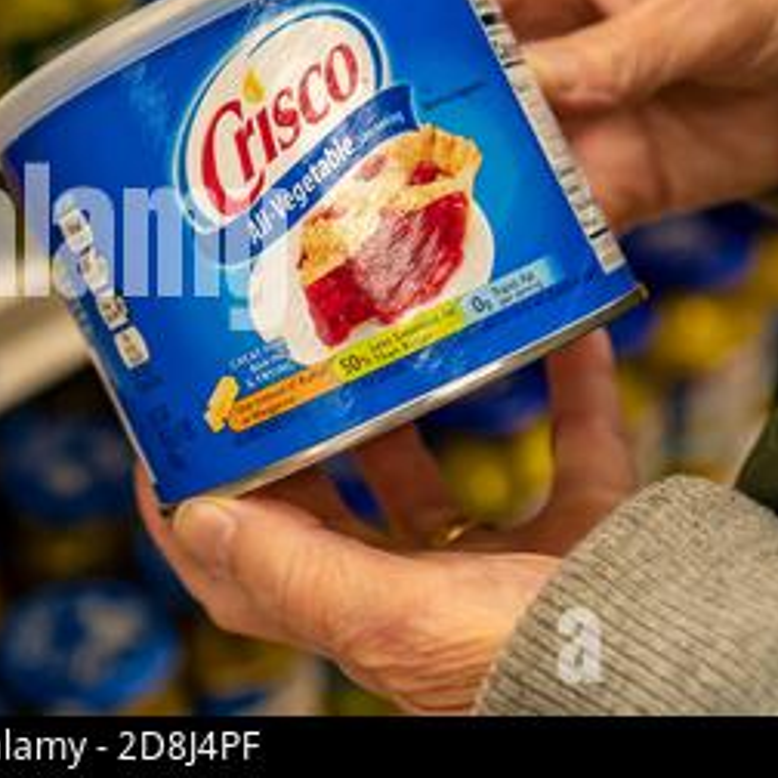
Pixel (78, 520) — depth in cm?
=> It's 104 centimeters away.
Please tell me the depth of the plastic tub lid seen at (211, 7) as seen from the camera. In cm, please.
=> 65 centimeters from the camera.
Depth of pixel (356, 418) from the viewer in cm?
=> 66 centimeters from the camera.
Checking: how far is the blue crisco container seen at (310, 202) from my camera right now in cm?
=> Roughly 66 centimeters from the viewpoint.
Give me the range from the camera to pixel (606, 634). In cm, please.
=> 63 centimeters or so.
